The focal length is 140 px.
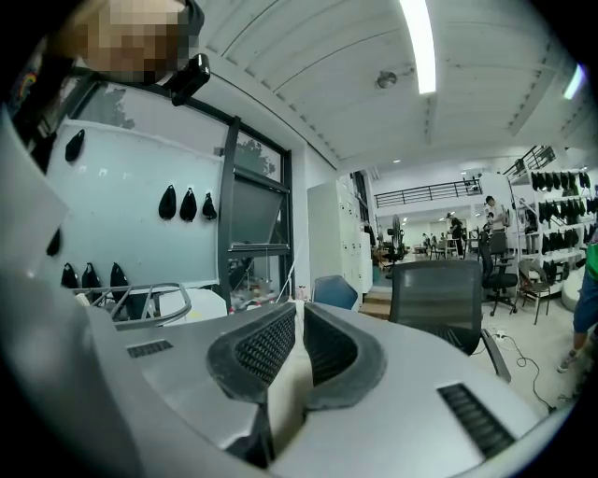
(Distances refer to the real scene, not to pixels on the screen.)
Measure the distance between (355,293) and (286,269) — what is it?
979 millimetres

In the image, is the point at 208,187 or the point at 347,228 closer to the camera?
the point at 208,187

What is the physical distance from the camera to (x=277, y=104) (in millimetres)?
1353

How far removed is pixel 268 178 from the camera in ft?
5.34

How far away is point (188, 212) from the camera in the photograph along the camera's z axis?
0.97 meters

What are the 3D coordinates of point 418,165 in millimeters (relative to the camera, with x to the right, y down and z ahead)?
(3830, -2190, 3526)

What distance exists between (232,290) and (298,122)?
90.38 inches

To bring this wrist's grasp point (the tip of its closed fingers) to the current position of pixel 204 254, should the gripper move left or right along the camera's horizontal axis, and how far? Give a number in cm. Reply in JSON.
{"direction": "left", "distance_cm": 81.7}

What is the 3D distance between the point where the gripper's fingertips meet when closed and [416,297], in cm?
78.8

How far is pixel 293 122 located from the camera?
1631 millimetres

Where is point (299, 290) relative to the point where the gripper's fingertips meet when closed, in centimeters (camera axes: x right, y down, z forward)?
(0.4, 59.1, 140.5)

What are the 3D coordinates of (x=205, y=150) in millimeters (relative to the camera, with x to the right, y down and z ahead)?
(-925, -808, 1116)

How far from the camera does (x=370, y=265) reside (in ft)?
7.56

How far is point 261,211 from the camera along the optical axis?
5.330 feet

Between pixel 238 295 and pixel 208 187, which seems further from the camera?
pixel 238 295

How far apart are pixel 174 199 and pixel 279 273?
1499 mm

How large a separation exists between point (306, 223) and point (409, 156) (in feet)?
7.60

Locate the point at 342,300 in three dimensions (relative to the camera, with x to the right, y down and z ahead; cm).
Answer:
(36.3, 57.0, 110.9)

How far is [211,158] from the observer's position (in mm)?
1162

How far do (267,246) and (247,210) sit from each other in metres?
0.45

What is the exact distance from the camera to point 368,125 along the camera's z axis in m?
1.74

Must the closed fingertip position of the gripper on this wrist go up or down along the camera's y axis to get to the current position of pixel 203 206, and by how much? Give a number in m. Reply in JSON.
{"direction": "up", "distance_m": 0.287}

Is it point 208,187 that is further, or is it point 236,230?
point 236,230

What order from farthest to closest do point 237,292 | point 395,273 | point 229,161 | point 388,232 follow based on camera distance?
point 388,232 > point 237,292 > point 229,161 > point 395,273

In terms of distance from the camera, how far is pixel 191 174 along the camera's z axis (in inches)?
39.87

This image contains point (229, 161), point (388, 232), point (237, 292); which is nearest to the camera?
point (229, 161)

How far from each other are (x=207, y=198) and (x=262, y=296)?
127.6cm
